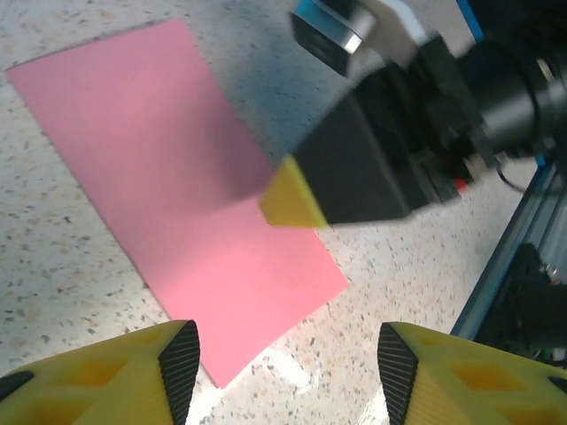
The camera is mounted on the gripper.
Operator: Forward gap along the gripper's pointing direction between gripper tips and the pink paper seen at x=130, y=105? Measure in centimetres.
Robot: roughly 12.8 cm
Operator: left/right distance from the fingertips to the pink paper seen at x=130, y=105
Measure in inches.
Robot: left 3.5 in
